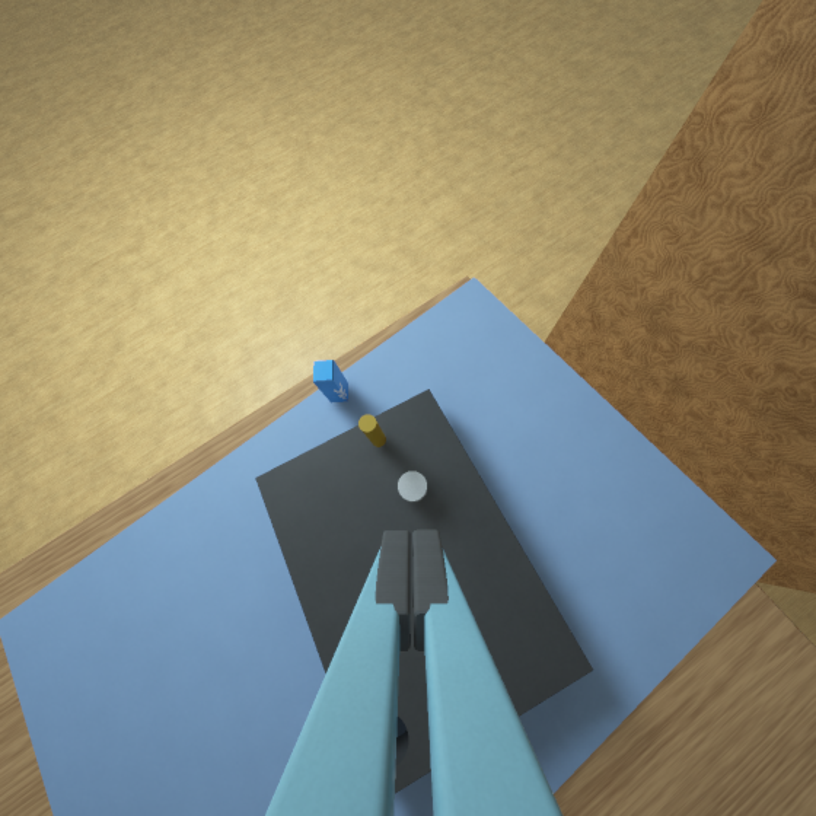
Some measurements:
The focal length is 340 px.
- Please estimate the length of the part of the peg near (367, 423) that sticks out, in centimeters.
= 5
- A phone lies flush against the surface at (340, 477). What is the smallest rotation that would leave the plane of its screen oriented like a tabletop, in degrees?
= 0
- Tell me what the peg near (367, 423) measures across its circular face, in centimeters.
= 1
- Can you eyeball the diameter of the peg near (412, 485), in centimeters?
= 2
